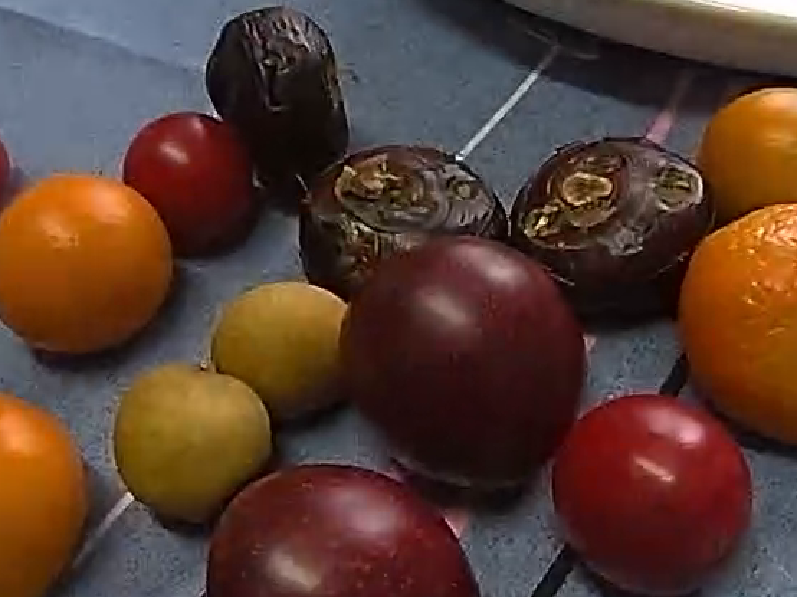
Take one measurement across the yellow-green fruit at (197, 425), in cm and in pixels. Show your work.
Physical size ~ 2.6 cm
Endpoints: (131, 492), (242, 381)
Apparent size = sqrt((242 - 131)**2 + (492 - 381)**2) = 157 px
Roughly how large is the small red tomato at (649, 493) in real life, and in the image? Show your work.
Physical size ~ 3.0 cm
Endpoints: (600, 576), (700, 408)
Apparent size = sqrt((700 - 600)**2 + (576 - 408)**2) = 196 px
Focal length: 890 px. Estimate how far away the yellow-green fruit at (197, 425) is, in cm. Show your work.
Distance = focal length * physical size / apparent size = 890 * 2.6 / 157 = 14.7 cm
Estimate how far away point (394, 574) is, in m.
0.111
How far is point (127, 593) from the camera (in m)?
0.148
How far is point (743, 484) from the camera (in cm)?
12.2
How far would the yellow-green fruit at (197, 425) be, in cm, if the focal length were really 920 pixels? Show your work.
Distance = focal length * physical size / apparent size = 920 * 2.6 / 157 = 15.2 cm
